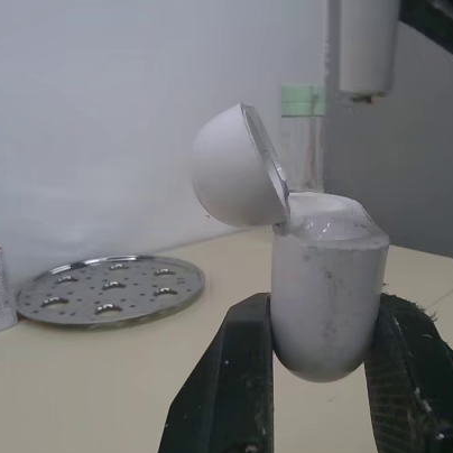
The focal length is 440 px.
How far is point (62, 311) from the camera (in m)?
0.45
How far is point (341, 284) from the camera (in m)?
0.08
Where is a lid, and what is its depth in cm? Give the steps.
Position in the image: (238, 173)
Edges: (213, 117), (256, 226)
Size in pixels = √((256 - 213)² + (226 - 117)²) = 117 px
True size ≈ 2.0 cm
Depth = focal length · true size / size in pixels = 440 · 2.0 / 117 = 7.5 cm
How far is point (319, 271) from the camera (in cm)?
7.6
